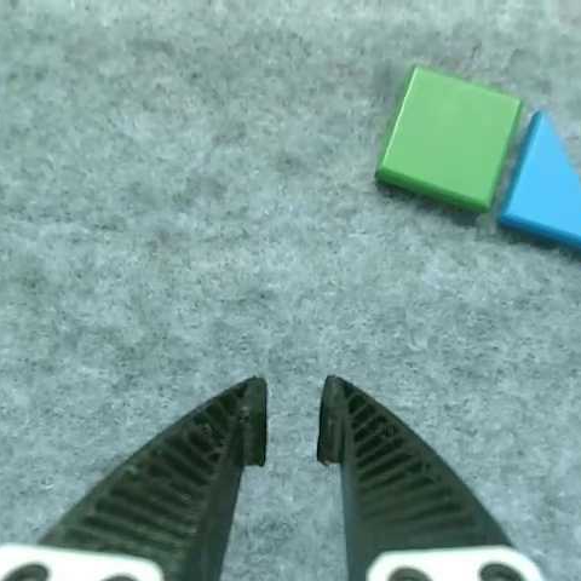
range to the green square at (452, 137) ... 6.5 in
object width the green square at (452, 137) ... 1.4 in
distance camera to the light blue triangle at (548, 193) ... 6.5 in
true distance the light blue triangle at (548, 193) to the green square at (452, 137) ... 1.3 in
